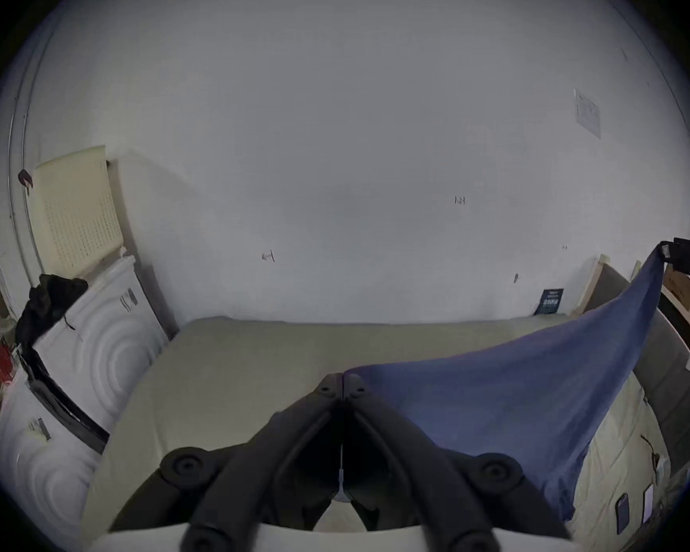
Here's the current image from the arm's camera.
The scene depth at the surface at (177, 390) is 20.3 inches.
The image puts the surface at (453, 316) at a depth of 32.9 inches.
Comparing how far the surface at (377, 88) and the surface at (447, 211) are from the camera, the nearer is the surface at (377, 88).
